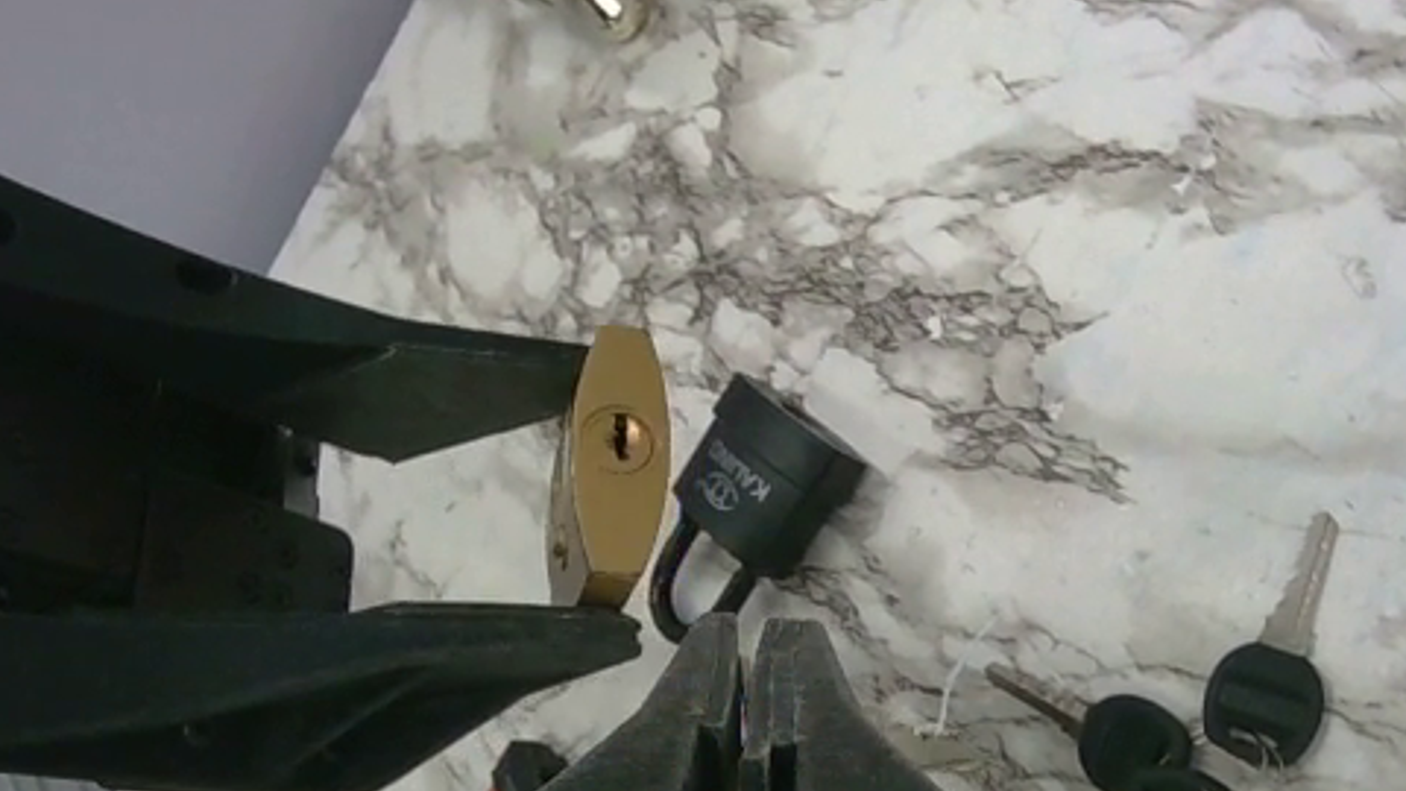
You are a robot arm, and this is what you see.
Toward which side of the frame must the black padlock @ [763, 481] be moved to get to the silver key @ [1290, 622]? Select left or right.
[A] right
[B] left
A
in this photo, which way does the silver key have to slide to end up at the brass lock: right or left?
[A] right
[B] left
B
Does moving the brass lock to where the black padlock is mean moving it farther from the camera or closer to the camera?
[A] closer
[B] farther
B
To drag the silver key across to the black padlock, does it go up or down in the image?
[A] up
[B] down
A
